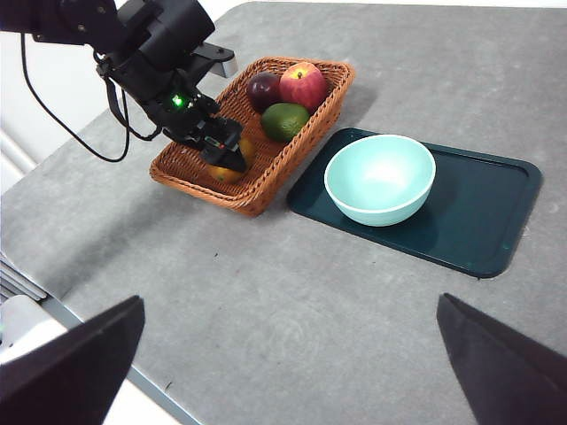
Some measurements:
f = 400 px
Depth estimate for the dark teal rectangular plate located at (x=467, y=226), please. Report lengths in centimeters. about 43.1 centimeters
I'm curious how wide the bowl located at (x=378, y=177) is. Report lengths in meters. about 0.115 meters
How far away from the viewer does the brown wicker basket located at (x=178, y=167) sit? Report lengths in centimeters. about 57.9 centimeters
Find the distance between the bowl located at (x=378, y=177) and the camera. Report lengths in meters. about 0.491 meters
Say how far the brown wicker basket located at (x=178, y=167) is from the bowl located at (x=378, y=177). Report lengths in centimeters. about 28.5 centimeters
